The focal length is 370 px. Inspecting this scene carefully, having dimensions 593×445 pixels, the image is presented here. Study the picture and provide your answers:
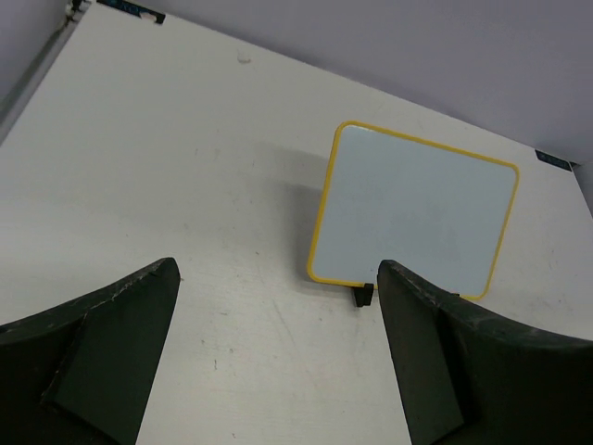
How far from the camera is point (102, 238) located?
43.7 cm

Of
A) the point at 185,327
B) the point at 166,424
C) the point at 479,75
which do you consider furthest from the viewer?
the point at 479,75

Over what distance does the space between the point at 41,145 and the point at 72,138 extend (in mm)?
38

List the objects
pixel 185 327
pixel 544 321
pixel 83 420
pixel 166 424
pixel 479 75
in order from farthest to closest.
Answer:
pixel 479 75
pixel 544 321
pixel 185 327
pixel 166 424
pixel 83 420

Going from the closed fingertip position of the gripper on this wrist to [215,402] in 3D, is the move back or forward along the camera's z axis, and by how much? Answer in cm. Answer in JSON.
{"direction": "forward", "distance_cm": 24.7}

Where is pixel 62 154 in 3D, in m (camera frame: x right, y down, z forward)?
(-0.296, -0.093, 0.470)

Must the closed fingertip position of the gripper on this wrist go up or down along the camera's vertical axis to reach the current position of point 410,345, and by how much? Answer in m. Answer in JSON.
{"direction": "down", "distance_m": 0.019}

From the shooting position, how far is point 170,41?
24.74 inches

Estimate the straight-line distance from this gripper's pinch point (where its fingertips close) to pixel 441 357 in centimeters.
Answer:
7.7

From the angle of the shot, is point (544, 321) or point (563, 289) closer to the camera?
point (544, 321)

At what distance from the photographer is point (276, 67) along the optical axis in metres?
0.689

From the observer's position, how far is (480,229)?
1.743 feet

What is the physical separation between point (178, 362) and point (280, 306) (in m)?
0.140

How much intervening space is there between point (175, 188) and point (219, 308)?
6.95 inches

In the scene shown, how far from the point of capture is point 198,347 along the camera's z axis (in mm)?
417

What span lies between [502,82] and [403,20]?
259 mm

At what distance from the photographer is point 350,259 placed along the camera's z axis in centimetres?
47.8

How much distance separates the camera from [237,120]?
593 millimetres

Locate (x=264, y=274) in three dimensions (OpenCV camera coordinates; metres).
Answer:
(-0.033, 0.065, 0.485)

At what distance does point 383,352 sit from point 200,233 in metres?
0.293

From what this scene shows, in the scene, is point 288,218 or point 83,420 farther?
point 288,218

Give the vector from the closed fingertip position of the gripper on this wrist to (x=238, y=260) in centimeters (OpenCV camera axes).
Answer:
(-6.2, 2.8, 33.3)

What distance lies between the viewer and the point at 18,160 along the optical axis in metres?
0.447

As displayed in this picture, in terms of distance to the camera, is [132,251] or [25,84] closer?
[132,251]

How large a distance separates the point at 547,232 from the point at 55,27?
0.993m

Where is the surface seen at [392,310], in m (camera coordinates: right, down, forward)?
(0.036, 0.029, 0.128)

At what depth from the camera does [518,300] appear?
61.8cm
